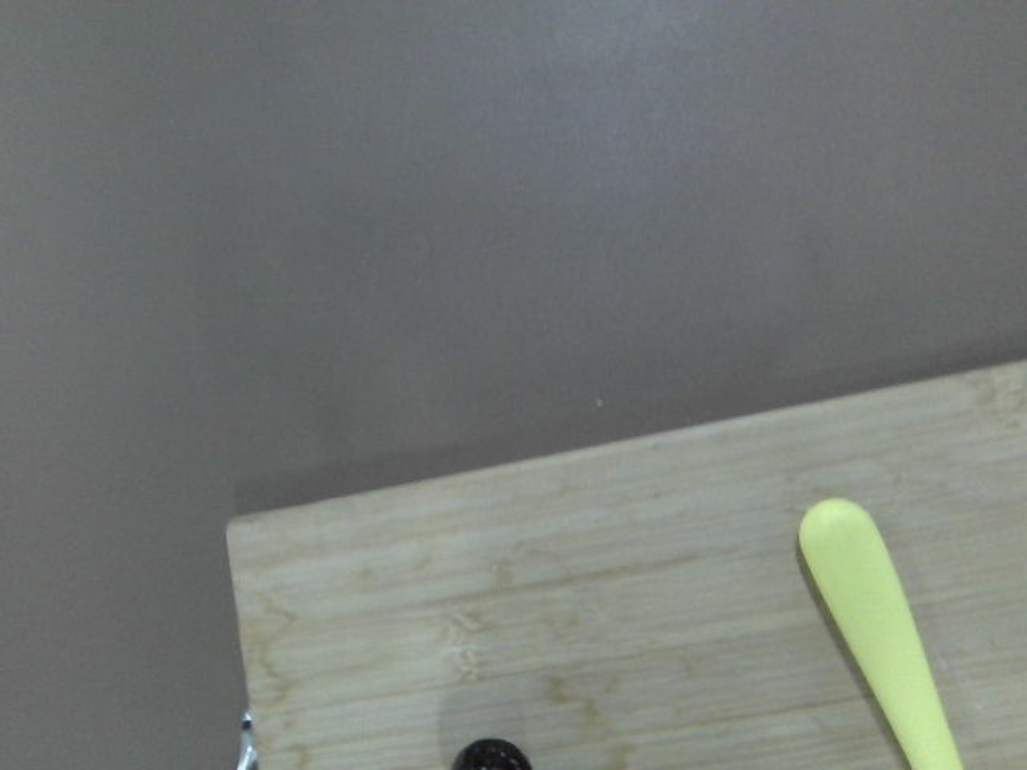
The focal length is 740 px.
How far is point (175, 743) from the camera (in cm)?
25.3
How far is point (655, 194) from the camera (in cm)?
25.6
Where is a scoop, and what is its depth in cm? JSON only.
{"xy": [843, 546], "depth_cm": 21.8}
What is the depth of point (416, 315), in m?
0.26
